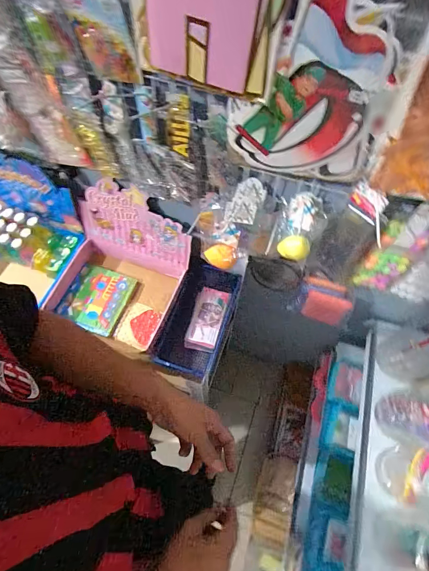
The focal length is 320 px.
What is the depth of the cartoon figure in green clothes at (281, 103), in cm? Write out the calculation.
Opposite edges: (317, 61), (250, 144)
Actual span ≈ 12.8 cm
Span in the image = √((317 - 250)² + (144 - 61)²) = 107 px
Distance = focal length × actual span / span in the image = 320 × 12.8 / 107 = 38.3 cm
